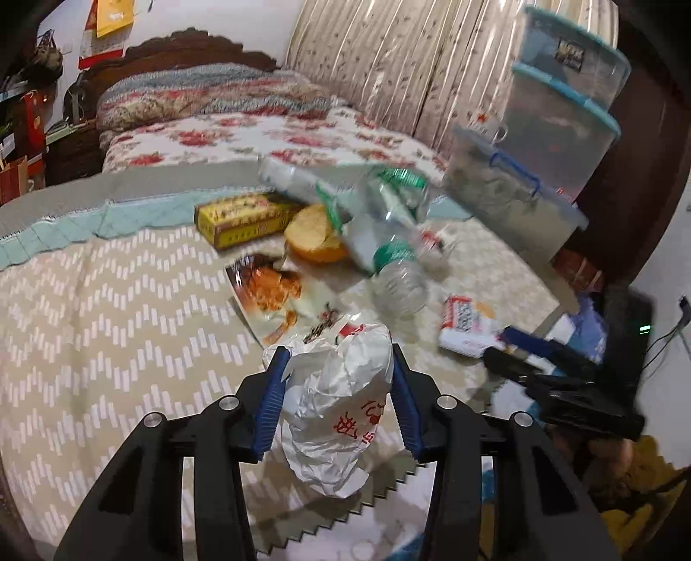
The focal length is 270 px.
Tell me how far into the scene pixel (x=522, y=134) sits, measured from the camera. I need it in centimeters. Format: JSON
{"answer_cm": 51.8}
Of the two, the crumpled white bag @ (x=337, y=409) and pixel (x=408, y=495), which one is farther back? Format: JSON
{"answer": "pixel (x=408, y=495)"}
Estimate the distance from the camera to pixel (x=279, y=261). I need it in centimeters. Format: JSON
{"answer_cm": 21.3}
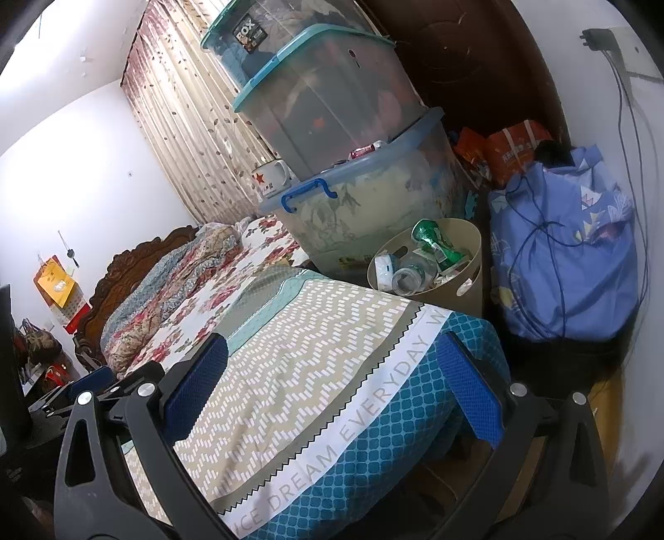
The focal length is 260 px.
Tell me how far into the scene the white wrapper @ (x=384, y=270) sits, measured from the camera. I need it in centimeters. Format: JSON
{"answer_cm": 43.1}
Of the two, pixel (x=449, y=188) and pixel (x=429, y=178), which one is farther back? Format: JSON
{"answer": "pixel (x=449, y=188)"}
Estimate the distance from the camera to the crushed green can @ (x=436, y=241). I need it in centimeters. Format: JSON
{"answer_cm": 39.3}
